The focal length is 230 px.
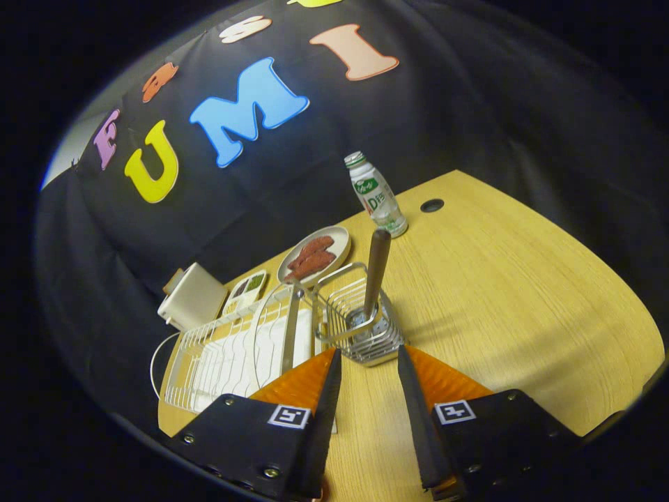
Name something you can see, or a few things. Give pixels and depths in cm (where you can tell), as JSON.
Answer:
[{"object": "wire basket", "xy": [357, 322]}, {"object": "bottle", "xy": [376, 195], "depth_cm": 36.8}, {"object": "spoon", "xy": [375, 275], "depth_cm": 15.8}, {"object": "white dish rack", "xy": [223, 355], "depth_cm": 40.2}, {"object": "plate", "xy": [340, 247]}]

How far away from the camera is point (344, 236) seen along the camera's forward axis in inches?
20.54

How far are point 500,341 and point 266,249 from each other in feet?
2.38

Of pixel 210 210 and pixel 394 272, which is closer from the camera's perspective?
pixel 394 272

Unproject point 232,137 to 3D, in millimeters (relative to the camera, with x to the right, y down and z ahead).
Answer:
(-320, -385, 556)

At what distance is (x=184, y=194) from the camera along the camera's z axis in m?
0.66

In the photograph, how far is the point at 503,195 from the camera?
1.107 ft

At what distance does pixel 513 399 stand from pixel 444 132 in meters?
0.68

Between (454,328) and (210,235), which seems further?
(210,235)

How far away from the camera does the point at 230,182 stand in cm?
63.6

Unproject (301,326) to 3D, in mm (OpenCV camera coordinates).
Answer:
(-57, 140, 352)

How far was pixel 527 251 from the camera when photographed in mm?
212

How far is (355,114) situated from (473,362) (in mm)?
639

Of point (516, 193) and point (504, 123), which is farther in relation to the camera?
point (516, 193)

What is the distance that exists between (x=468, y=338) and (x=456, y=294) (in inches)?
2.72

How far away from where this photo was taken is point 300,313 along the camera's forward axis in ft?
1.26

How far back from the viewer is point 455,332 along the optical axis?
0.19 m

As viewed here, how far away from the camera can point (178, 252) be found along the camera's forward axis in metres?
0.78
